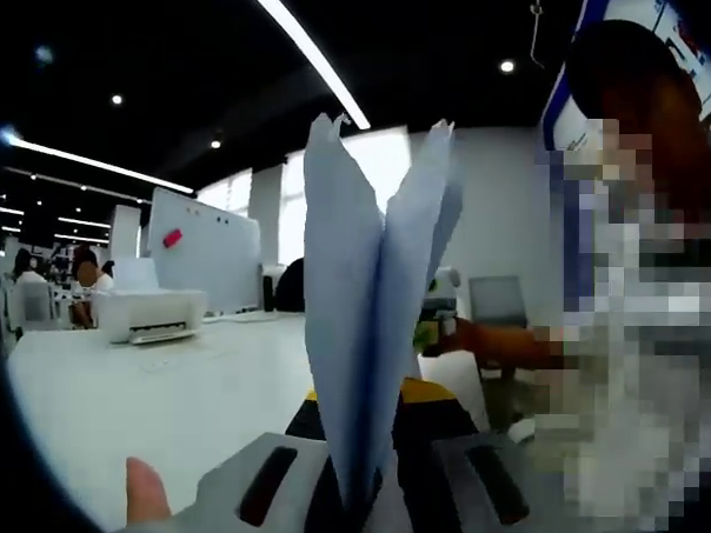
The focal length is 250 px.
depth from camera for the spot at (188, 366)
In m, please. Roughly is fine. Leave out the unit. 0.4
Which is farther away in this picture, the spot at (381, 147) or the spot at (538, 222)? spot at (381, 147)
Depth of the spot at (253, 250) from the viewer? In m, please. Roughly is fine. Leave out the unit. 1.6
Is the spot at (288, 198) located more distant from the camera compared to the spot at (247, 366)? (yes/no) yes
Compute the depth of the spot at (194, 321) in camera coordinates. In m, please. Roughly is fine. Leave out the unit. 0.8
how far the spot at (288, 198) from the spot at (253, 250)
In m, please. Roughly is fine. Leave out the unit. 1.8
What's the 3D distance the spot at (194, 321) to the spot at (188, 366)? In m, please. Roughly is fine. Leave out the unit. 0.4
